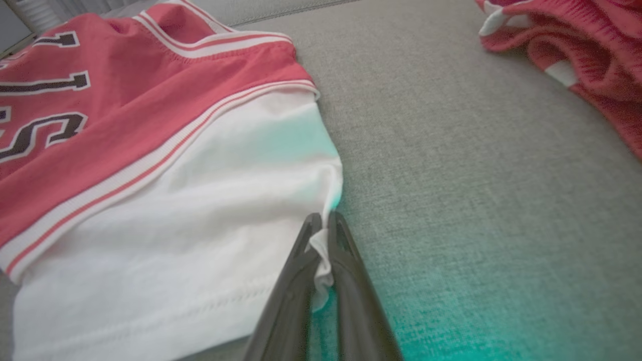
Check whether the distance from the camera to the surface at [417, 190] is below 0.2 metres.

Yes

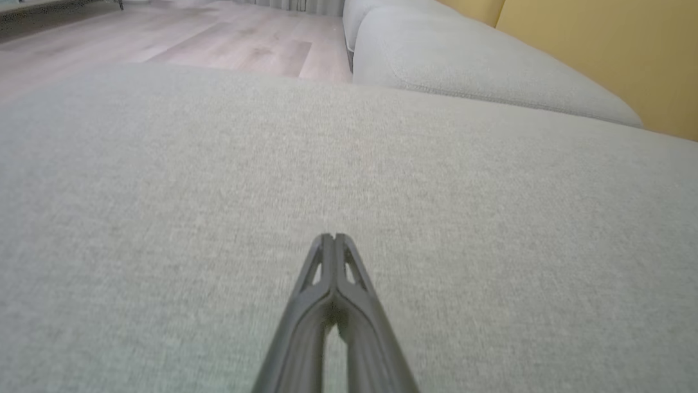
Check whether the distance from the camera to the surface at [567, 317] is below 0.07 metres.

No

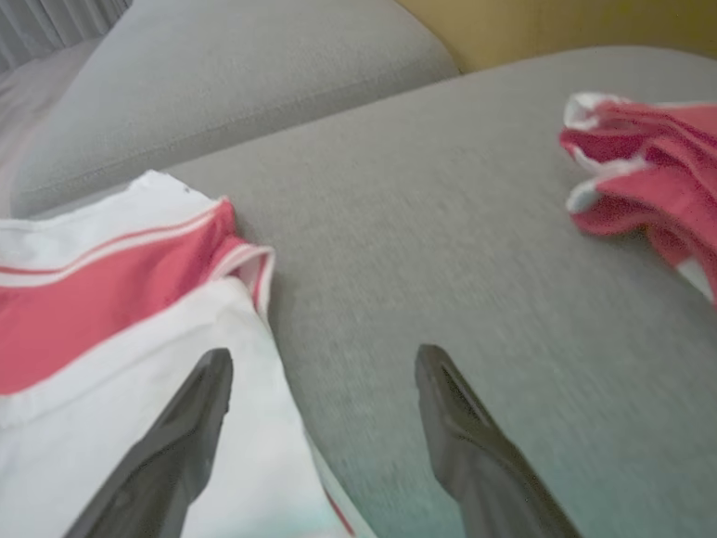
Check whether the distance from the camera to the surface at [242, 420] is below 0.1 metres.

No

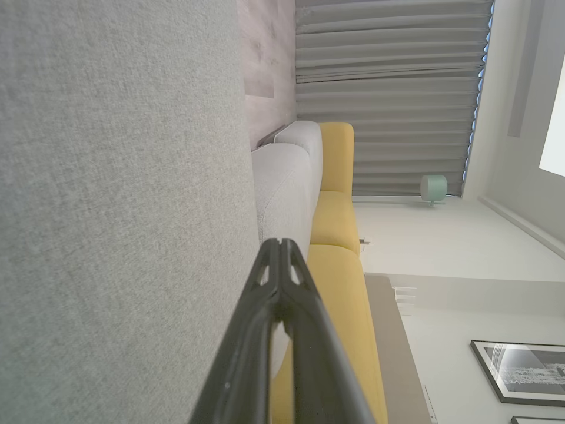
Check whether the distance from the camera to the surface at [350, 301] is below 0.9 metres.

No

